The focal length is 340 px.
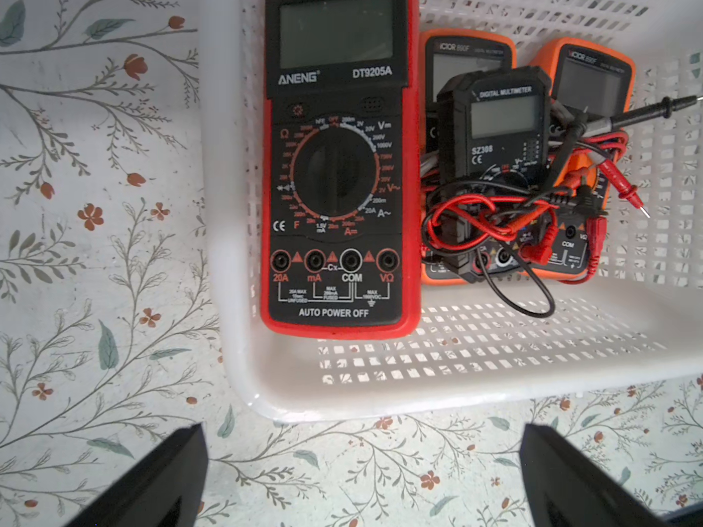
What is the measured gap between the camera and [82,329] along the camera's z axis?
253 mm

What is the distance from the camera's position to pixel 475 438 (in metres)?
0.322

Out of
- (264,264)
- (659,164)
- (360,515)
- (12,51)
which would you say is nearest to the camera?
(264,264)

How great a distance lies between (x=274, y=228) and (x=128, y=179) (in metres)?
0.145

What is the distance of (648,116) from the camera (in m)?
0.218

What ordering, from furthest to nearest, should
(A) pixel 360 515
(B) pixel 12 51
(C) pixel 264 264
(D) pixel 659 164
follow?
1. (A) pixel 360 515
2. (D) pixel 659 164
3. (B) pixel 12 51
4. (C) pixel 264 264

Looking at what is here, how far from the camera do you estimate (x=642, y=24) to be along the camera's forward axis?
25.1 cm

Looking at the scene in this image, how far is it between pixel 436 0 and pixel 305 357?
0.769 feet

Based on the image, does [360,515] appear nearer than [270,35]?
No

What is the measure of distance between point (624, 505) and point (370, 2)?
0.686ft

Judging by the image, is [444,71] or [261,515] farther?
[261,515]

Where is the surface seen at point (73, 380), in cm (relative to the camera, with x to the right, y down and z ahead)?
(-20.5, 8.0, 25.5)

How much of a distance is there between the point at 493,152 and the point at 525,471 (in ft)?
0.519

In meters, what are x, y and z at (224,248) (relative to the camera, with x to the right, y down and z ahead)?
(-0.061, -0.007, 0.164)

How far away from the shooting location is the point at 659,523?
0.061 metres

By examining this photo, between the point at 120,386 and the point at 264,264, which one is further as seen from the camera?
the point at 120,386

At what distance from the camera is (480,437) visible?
0.323 meters

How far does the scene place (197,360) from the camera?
0.270 m

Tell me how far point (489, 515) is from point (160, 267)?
1.202ft

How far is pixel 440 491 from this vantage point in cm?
32.1

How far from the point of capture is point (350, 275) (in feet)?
0.562

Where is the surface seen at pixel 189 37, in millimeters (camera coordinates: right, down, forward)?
(-118, -154, 243)

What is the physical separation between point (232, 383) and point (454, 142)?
172 mm
